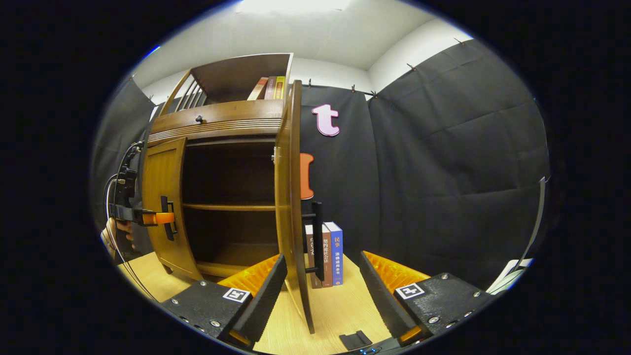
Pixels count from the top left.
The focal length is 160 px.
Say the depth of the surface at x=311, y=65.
About 1719 millimetres
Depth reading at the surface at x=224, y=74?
About 597 millimetres
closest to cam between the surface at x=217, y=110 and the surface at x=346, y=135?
The surface at x=217, y=110
